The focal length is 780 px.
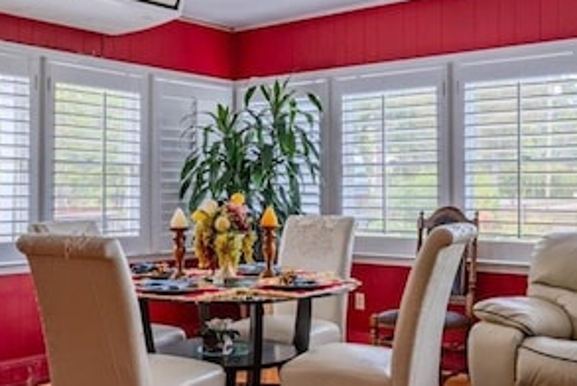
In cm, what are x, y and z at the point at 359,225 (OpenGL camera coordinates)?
(50, -23, -562)

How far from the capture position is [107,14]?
15.4 feet

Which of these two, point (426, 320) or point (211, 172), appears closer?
point (426, 320)

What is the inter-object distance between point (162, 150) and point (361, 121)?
4.78 ft

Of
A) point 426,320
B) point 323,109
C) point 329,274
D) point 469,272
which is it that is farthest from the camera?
point 323,109

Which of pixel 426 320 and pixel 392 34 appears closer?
pixel 426 320

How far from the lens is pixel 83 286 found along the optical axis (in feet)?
8.71

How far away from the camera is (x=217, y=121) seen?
563cm

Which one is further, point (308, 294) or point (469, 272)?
point (469, 272)

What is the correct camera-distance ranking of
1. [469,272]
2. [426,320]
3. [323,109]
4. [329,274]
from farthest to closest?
1. [323,109]
2. [469,272]
3. [329,274]
4. [426,320]

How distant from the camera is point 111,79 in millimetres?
5210

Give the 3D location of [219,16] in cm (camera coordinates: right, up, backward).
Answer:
(-53, 136, -594)

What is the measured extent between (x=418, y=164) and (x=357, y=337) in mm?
1315

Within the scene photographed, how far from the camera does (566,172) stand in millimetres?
4784

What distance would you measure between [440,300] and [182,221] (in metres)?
1.25

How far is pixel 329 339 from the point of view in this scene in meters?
4.11

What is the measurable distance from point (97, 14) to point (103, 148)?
0.93 meters

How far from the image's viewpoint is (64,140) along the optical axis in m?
4.87

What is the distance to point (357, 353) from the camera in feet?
10.8

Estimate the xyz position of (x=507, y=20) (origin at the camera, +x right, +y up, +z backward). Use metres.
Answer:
(1.37, 1.09, -5.03)

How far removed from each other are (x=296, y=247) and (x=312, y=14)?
213 centimetres

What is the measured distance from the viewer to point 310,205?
5.96m

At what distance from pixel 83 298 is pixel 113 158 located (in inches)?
105
